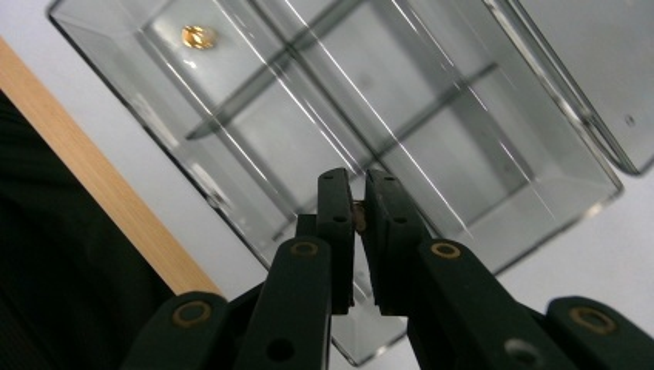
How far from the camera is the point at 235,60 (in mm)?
162

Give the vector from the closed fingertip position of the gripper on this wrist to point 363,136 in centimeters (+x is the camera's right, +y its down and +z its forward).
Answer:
(0.9, -3.0, 5.4)

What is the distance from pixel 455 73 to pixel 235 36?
0.11 meters

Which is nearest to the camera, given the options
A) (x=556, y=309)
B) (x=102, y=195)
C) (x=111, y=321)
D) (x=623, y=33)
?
(x=556, y=309)

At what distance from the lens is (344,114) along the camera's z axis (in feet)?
0.54

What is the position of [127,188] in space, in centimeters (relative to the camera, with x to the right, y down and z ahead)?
(-11.4, 0.2, 19.1)

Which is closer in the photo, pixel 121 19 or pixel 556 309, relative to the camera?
pixel 556 309

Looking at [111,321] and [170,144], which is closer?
[170,144]

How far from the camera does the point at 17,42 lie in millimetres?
170

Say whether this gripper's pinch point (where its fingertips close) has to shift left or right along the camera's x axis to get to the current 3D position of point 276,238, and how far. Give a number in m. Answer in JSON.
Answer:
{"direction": "left", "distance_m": 0.035}

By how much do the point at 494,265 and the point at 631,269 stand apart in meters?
0.07

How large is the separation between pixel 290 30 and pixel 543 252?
0.555 ft

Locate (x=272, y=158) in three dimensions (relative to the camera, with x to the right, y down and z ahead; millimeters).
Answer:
(-28, -14, 171)

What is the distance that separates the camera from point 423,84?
0.16m

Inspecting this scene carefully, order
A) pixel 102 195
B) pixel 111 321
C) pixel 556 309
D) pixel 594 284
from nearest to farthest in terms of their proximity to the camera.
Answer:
pixel 556 309 → pixel 594 284 → pixel 102 195 → pixel 111 321

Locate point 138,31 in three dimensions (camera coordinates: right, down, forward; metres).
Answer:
(-0.092, -0.075, 0.162)

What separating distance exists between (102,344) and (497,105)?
312 mm

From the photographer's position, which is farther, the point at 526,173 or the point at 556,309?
the point at 526,173

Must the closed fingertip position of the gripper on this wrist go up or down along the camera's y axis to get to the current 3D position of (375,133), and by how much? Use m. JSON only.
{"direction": "up", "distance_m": 0.032}

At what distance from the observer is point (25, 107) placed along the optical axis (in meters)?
0.19

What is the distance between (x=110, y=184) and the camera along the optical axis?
194 mm

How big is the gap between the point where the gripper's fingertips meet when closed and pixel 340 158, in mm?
60

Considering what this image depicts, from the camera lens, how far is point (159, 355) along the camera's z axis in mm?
47

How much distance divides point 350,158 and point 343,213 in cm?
9.1

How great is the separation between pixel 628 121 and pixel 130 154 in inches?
9.77

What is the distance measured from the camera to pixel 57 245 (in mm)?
243

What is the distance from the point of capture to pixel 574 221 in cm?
16.8
